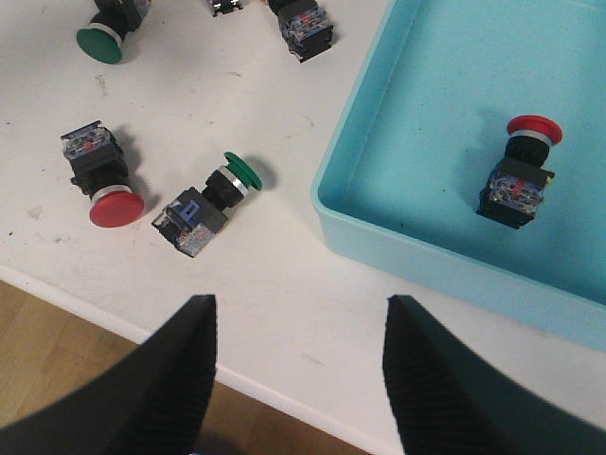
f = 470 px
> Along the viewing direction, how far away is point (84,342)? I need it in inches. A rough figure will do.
Approximately 42 inches.
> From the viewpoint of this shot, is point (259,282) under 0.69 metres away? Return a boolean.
true
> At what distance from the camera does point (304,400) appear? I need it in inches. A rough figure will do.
The camera is 12 inches from point (304,400).
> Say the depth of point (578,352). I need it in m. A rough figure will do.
Approximately 0.32 metres.
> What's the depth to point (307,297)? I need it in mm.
Close to 339 millimetres.
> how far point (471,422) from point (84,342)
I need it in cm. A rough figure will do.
It comes to 115 centimetres.
